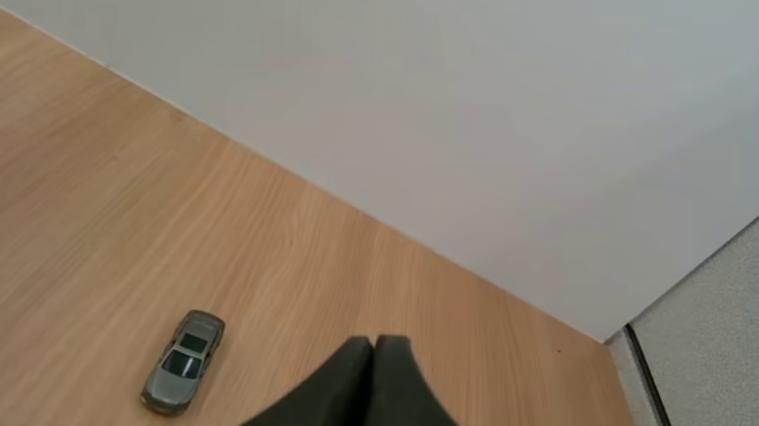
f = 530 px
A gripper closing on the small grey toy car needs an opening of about 2.5 cm.
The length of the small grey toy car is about 6.3 cm.
